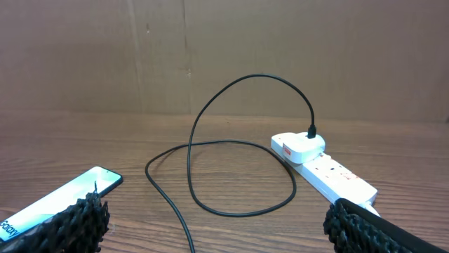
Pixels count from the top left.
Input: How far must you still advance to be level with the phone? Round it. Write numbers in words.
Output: twenty centimetres
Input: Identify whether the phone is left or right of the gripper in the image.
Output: left
